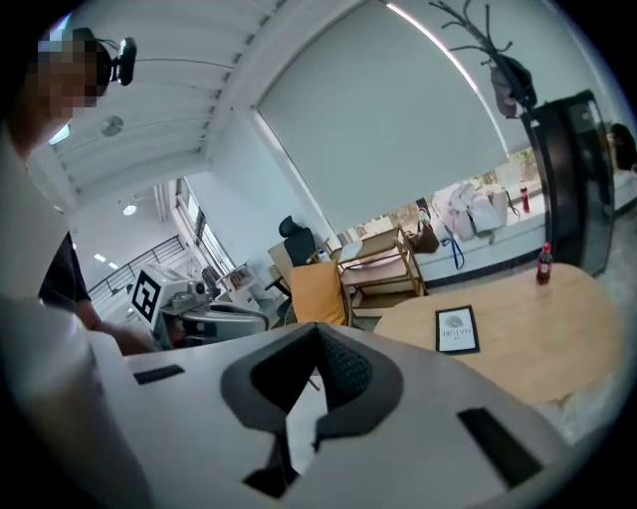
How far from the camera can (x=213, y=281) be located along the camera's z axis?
443.6 centimetres

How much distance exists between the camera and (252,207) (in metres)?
1.841

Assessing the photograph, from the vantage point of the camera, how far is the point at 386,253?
1280mm

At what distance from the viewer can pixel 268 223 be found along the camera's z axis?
1827 mm

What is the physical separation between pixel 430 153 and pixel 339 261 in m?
1.105

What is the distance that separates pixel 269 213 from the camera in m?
1.739

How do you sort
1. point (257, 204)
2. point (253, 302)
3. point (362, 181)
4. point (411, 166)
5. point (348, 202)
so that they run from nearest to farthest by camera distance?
1. point (411, 166)
2. point (362, 181)
3. point (348, 202)
4. point (257, 204)
5. point (253, 302)

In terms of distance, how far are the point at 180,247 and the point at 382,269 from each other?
714.5cm

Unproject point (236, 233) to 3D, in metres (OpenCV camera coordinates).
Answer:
(-1.386, -0.305, 2.349)

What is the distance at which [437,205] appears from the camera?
3.456 feet

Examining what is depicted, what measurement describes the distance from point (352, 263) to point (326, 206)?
667 millimetres

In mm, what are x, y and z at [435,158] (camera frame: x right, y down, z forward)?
(888, -707, 871)

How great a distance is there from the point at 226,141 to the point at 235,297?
221.7 cm

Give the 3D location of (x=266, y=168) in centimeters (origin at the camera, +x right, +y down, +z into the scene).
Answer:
(-56.0, -88.5, 144.8)

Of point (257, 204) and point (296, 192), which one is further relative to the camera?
point (257, 204)

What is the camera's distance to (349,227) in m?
1.565

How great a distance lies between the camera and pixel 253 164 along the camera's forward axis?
1505 mm

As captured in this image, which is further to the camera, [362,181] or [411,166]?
[362,181]

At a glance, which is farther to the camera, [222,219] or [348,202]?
[222,219]

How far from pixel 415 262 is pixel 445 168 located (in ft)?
2.556

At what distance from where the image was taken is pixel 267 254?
2166 mm

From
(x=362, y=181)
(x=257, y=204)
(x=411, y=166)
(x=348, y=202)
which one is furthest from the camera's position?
(x=257, y=204)

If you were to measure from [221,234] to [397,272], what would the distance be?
9.977ft
